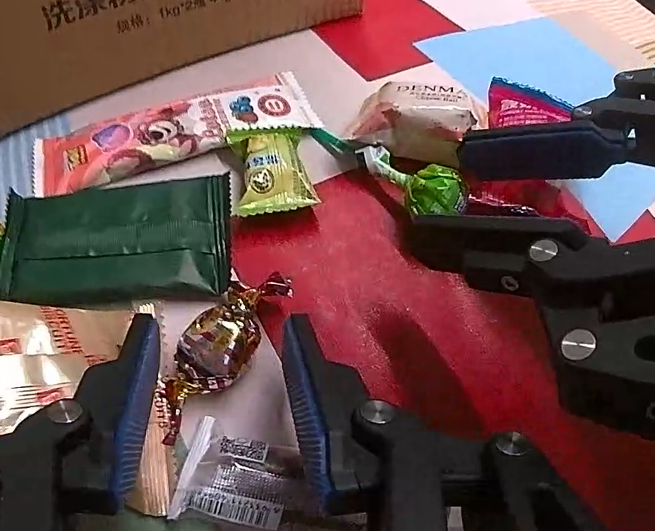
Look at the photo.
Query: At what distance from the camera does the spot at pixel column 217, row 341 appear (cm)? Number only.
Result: 12.5
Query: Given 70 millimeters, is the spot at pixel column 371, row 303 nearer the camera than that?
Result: no
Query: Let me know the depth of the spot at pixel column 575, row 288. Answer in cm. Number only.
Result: 8.4
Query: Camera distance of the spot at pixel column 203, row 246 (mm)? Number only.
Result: 152
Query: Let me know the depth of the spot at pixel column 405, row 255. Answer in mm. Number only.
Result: 166
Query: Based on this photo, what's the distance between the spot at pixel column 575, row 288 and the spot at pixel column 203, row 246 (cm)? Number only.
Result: 11.6
